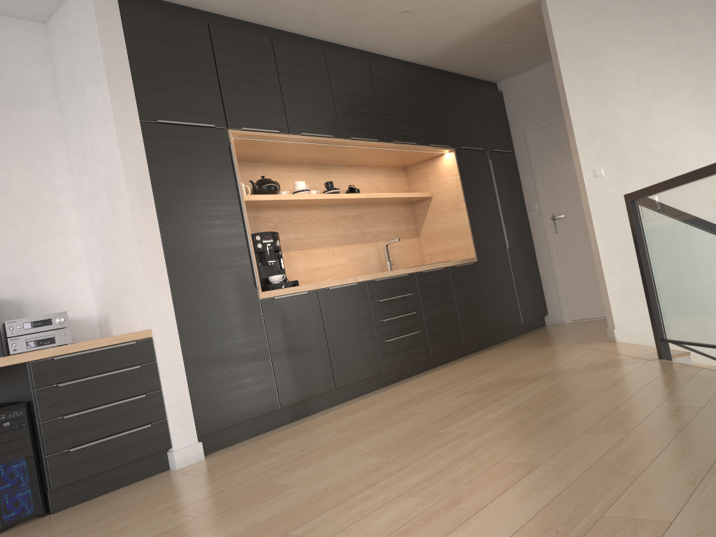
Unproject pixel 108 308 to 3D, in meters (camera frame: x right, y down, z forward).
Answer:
(-1.45, 0.23, 3.60)

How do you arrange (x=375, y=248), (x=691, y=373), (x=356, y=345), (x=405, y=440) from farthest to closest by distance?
(x=375, y=248), (x=356, y=345), (x=691, y=373), (x=405, y=440)

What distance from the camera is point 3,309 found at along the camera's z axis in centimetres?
334

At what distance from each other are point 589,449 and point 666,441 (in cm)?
26

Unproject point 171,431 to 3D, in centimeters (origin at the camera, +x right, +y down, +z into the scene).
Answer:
(-99, 86, 328)

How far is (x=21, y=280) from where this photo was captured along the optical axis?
11.2 feet

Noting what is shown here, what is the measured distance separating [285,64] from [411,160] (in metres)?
1.89

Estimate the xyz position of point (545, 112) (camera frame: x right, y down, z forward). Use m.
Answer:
(1.96, -1.63, 6.48)

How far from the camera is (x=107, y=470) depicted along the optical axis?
3026mm

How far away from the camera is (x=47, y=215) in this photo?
11.8ft

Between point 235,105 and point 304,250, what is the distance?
1427 mm

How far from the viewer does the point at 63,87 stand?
3.69 metres

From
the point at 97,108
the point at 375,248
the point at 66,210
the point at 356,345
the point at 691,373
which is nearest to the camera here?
the point at 691,373

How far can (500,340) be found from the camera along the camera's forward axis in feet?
19.6

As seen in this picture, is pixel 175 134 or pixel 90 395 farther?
pixel 175 134

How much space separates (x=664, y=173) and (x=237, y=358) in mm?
3459

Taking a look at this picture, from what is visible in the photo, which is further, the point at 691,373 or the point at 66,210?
the point at 66,210

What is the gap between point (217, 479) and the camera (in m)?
2.89

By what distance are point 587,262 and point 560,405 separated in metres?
3.67

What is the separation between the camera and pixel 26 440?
2.80 meters

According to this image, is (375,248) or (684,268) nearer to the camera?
(684,268)

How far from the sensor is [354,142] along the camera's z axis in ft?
15.8

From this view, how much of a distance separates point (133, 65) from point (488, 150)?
3841 millimetres
